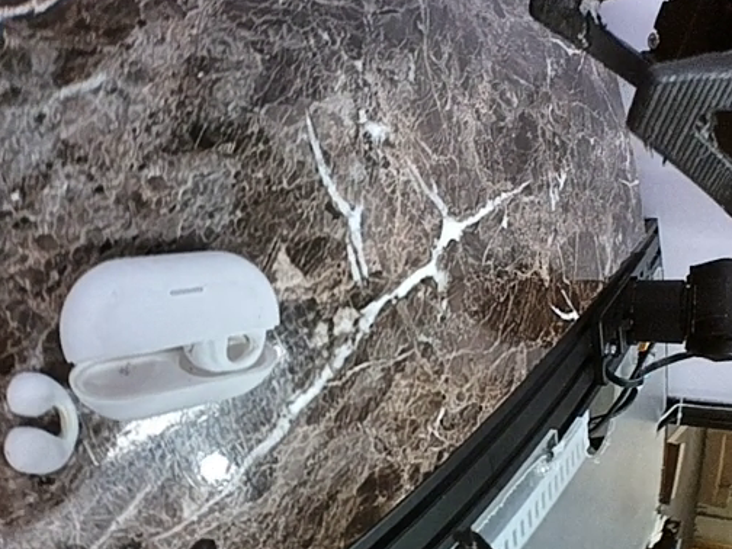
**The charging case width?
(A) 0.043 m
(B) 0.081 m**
(A)

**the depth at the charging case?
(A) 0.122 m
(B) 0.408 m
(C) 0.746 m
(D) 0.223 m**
(A)

